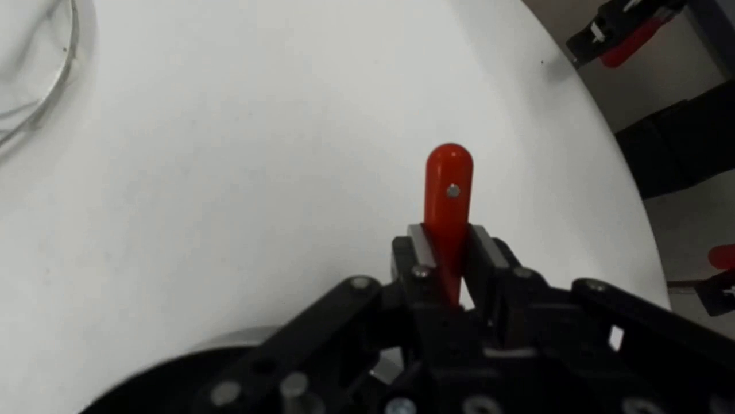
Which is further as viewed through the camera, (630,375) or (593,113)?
(593,113)

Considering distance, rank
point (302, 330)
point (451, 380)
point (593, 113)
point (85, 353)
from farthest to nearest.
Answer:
point (593, 113) → point (85, 353) → point (302, 330) → point (451, 380)

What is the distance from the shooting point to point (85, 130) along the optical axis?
0.32m

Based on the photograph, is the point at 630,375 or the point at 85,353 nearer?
the point at 630,375

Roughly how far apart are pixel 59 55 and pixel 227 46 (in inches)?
4.97

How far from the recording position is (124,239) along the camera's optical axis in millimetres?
311

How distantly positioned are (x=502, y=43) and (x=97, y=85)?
0.32 meters

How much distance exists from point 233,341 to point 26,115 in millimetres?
232

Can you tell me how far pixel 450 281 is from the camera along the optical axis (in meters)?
0.16

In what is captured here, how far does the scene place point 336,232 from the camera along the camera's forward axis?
31.4 centimetres

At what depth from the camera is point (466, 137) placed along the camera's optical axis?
325 millimetres

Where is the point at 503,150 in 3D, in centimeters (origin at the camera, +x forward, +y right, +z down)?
(32.4, 10.5, -4.4)

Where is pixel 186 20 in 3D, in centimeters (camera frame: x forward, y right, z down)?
(33.9, -14.5, -15.0)

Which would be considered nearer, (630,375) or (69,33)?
(630,375)

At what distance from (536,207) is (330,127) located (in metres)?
0.17

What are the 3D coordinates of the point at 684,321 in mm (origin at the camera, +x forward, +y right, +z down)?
(106, 80, 29)

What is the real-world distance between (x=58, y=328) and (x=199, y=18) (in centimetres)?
25.6

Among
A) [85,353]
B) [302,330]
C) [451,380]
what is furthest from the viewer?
[85,353]

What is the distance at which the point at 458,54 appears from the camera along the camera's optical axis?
1.099 ft

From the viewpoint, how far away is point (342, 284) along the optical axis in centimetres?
12.3

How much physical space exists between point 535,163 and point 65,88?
36.8 centimetres

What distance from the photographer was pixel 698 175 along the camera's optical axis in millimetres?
407

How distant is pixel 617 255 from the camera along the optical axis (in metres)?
0.31
